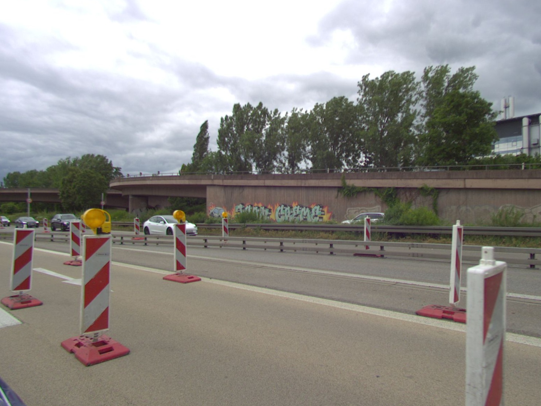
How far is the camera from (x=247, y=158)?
6123 centimetres

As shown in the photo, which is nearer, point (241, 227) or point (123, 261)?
point (123, 261)

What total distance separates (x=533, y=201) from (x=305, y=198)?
18651 mm

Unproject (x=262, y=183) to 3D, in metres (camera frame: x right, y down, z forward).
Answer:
(-0.83, -1.99, 39.09)

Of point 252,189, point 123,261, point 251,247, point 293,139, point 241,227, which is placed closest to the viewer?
point 123,261

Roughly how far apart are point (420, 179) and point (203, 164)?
180ft

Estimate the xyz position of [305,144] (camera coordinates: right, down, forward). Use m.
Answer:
(4.97, -8.06, 51.78)

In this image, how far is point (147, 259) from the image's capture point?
41.7 ft

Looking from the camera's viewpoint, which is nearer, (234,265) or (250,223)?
(234,265)

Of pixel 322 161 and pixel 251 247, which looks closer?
pixel 251 247

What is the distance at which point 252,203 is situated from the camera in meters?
40.6

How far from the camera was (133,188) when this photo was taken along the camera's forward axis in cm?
6794

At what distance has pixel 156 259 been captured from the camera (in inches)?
490

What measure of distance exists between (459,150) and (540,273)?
30.4m

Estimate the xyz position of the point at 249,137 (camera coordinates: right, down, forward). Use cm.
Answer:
(-349, -1055, 6046)

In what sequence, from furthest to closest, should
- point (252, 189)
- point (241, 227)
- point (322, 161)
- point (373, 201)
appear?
1. point (322, 161)
2. point (252, 189)
3. point (373, 201)
4. point (241, 227)

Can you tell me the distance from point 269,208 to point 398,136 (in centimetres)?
1924

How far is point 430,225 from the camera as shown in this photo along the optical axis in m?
15.4

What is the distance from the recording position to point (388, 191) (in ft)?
95.2

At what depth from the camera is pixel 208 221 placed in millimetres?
25892

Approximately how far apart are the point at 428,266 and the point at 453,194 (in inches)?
739

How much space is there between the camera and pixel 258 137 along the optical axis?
219 feet

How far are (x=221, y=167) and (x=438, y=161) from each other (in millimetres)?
41133
